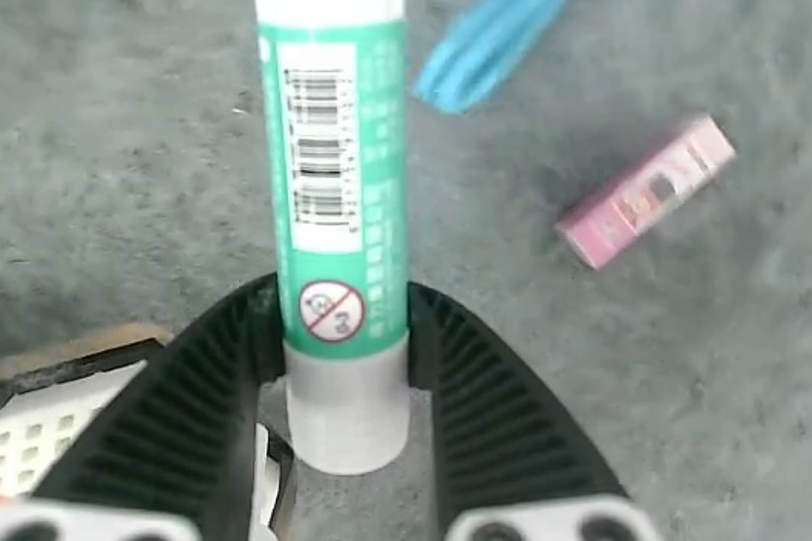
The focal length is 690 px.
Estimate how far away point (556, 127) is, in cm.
23.3
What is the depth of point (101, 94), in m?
0.21
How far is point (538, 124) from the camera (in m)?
0.23
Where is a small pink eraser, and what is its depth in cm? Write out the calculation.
Position in the image: (651, 189)
Edge pixels: (574, 248), (720, 133)
Size in the image = √((720 - 574)² + (248 - 133)²) = 186 px
Real size ≈ 6.0 cm
Depth = focal length × real size / size in the image = 690 × 6.0 / 186 = 22.3 cm
